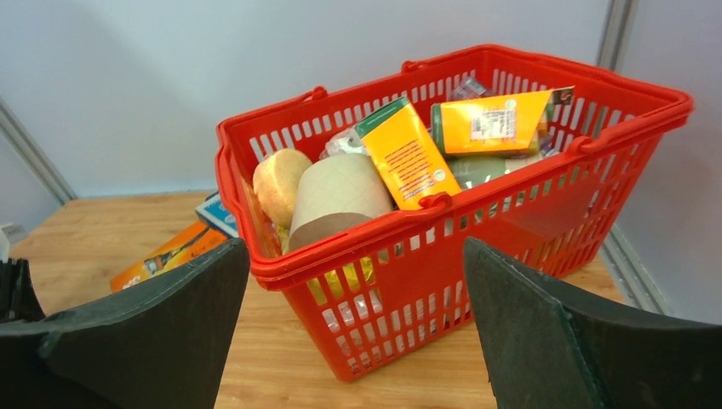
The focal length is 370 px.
the point at x=391, y=16 distance from viewpoint: 24 inches.
camera-to-point at x=243, y=180 distance: 15 inches.
range to the point at x=141, y=72: 28 inches.
nearer of the point at x=103, y=64 and the point at x=610, y=135: The point at x=610, y=135.
depth reading for the point at x=30, y=363: 2 inches.
point-to-point distance the point at x=141, y=72–the point at x=30, y=363: 32 inches.
